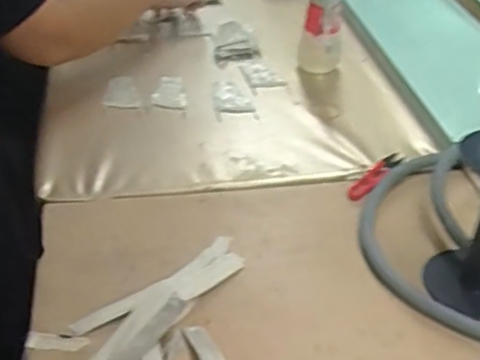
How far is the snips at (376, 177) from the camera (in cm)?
77.5
